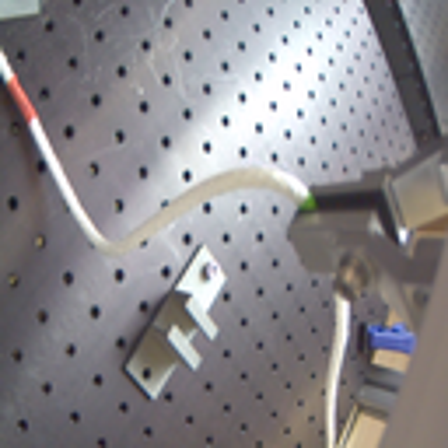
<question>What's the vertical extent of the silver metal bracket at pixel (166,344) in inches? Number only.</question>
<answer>1.2</answer>
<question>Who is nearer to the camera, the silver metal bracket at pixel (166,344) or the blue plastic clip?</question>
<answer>silver metal bracket</answer>
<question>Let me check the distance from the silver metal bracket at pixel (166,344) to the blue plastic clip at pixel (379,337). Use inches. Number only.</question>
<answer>10.5</answer>
